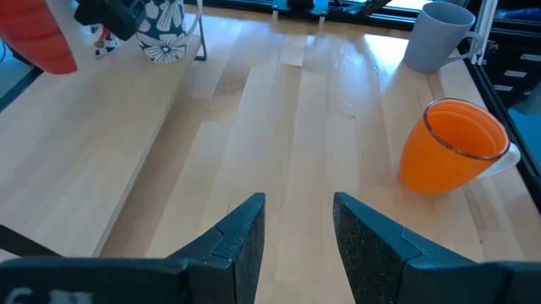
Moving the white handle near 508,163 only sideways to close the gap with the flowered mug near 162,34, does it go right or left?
left

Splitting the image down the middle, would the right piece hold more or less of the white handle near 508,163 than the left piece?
more

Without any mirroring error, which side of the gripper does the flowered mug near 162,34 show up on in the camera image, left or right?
left

